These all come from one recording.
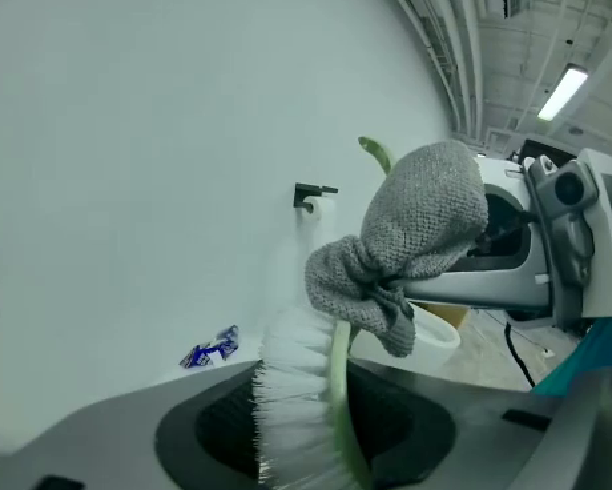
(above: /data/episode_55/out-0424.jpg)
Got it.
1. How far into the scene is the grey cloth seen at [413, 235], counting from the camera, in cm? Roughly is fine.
7 cm.
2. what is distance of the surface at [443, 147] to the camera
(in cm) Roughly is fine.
8 cm.
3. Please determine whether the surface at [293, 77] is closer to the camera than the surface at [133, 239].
No.
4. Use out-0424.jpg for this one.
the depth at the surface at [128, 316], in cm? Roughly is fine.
45 cm.
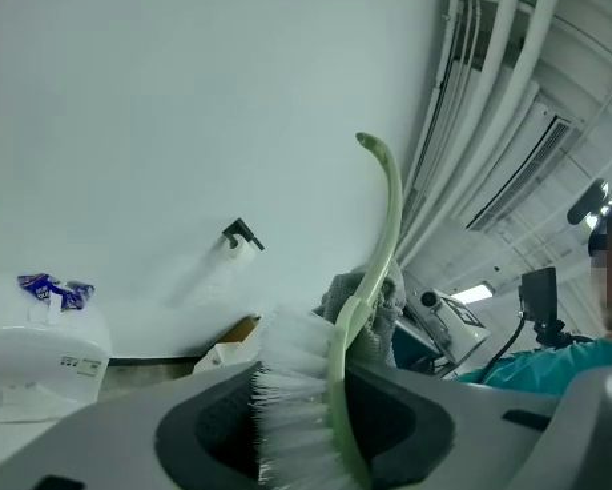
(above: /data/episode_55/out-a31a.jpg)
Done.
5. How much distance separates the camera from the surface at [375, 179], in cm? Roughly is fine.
148 cm.
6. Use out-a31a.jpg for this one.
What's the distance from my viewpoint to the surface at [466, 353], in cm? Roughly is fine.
15 cm.
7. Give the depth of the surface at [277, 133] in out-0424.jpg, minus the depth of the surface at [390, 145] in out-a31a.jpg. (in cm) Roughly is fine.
-61 cm.
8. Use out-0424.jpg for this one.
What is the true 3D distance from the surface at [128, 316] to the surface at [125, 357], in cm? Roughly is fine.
16 cm.
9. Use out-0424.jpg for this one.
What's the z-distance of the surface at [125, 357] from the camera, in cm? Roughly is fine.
45 cm.
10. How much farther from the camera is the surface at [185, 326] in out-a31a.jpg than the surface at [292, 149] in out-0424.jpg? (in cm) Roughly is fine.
31 cm.
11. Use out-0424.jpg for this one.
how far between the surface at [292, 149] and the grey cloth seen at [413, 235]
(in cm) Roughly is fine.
76 cm.
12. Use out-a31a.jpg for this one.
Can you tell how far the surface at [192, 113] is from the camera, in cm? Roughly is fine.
45 cm.
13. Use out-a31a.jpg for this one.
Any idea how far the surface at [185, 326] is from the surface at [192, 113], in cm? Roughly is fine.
113 cm.
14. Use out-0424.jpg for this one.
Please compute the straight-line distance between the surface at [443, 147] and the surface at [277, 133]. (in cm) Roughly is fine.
71 cm.
